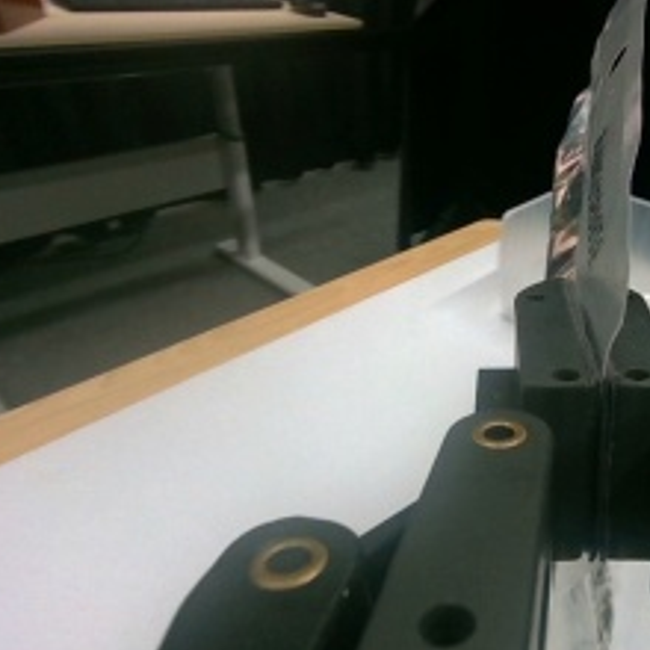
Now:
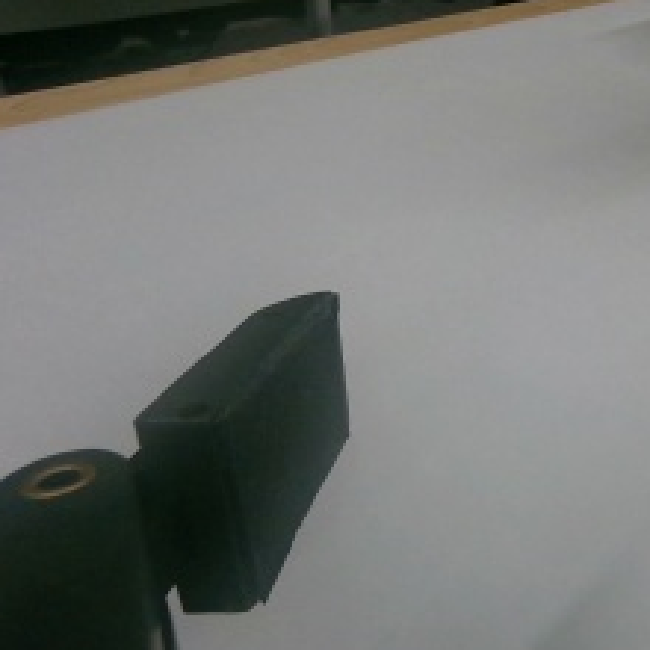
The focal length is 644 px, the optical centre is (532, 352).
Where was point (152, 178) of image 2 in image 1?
[68, 516]
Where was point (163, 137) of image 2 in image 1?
[79, 471]
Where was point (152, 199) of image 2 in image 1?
[68, 538]
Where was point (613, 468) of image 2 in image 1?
out of view
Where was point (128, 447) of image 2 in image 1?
out of view
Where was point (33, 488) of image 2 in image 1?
on the gripper
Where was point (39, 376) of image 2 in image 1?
out of view
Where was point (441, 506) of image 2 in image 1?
out of view
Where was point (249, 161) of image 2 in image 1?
[147, 485]
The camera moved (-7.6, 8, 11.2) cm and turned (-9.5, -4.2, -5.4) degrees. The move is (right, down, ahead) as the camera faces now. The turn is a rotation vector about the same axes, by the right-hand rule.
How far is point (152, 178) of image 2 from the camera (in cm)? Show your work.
Match in image 1: (68, 516)
Lens distortion: small
Without the rotation = (68, 516) rotated by (9.5, 4.2, 5.4) degrees = (138, 362)
Disparity in y = 362 - 178 = 184 px
Pixels from centre = 362 - 352 = 10 px
Depth = (focal length · move down - pixels from centre · move ahead) / disparity = (644 · 8 - 10 · 11.2) / 184 = (5152 - 112) / 184 = 5040 / 184 = 27.4 cm
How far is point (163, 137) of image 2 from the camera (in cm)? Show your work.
Match in image 1: (79, 471)
Lens distortion: small
Without the rotation = (79, 471) rotated by (9.5, 4.2, 5.4) degrees = (147, 322)
Disparity in y = 322 - 137 = 185 px
Pixels from centre = 322 - 352 = -30 px
Depth = (focal length · move down - pixels from centre · move ahead) / disparity = (644 · 8 - (-30) · 11.2) / 185 = (5152 - (-336)) / 185 = 5488 / 185 = 29.7 cm
